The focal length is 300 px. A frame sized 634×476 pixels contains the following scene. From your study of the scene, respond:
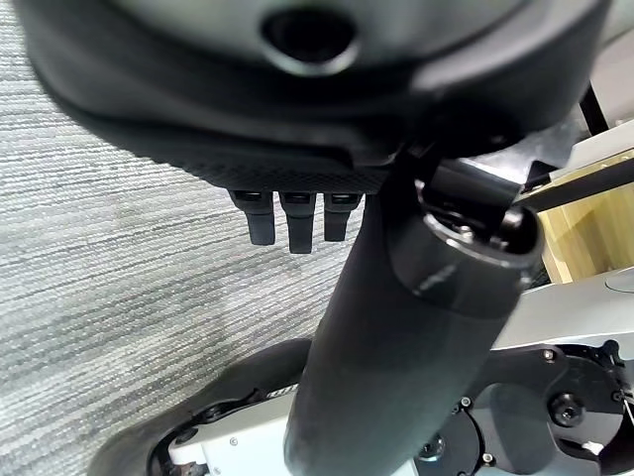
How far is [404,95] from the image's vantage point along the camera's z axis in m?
0.047

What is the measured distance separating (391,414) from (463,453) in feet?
0.338

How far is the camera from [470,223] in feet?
0.207

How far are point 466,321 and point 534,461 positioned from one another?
0.414 ft

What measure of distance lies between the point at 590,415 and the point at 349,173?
15.5cm

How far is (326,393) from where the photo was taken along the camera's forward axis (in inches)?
3.33

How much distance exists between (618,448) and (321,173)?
17.7cm

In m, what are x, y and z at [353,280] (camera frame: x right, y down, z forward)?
(0.006, 0.007, 0.074)

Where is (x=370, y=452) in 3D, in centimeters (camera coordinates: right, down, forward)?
(1.2, 5.8, 8.6)

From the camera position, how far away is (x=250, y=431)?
172 millimetres

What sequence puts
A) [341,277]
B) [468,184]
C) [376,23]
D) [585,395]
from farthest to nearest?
[585,395] → [341,277] → [468,184] → [376,23]

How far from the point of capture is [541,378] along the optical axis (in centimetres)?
13.3

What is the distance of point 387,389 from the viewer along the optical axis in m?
0.073

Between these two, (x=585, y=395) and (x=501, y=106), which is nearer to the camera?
(x=501, y=106)

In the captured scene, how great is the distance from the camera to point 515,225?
0.212 ft

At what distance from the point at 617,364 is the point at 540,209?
0.316 m

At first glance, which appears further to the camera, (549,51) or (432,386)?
(432,386)

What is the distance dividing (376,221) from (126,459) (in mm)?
221

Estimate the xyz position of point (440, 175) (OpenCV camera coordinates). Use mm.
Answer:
(22, -15, 60)

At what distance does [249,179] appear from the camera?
2.93 inches

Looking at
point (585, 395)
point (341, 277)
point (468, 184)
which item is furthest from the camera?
point (585, 395)

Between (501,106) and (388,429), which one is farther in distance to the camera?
(388,429)

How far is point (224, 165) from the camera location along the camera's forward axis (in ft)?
0.211
